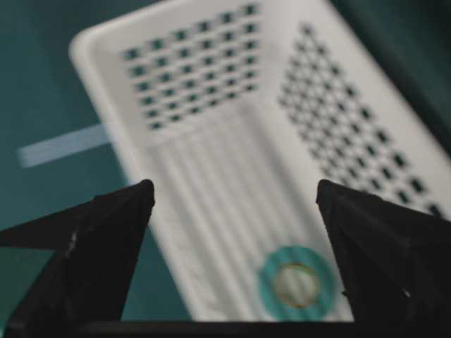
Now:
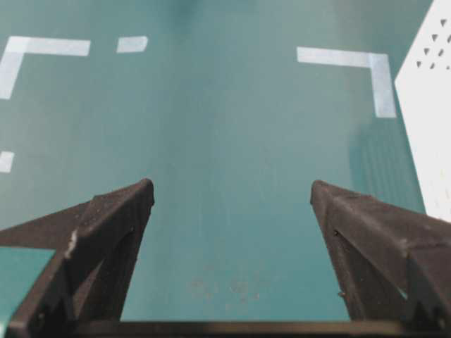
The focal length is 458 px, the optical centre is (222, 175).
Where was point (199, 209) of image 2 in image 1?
out of view
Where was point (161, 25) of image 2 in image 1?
out of view
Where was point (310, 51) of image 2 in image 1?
[40, 148]
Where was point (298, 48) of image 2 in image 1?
[24, 150]
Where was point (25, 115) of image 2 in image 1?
out of view
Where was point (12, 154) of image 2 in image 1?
out of view
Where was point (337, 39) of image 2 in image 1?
[68, 118]
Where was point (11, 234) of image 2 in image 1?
on the gripper
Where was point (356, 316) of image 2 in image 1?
on the gripper
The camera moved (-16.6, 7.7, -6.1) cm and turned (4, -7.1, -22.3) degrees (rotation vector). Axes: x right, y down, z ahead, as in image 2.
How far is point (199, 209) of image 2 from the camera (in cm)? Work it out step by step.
In image 1: out of view, so can't triangulate
Depth ≈ 35.5 cm
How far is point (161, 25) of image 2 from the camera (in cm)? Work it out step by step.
In image 1: out of view, so can't triangulate
Depth ≈ 43.4 cm
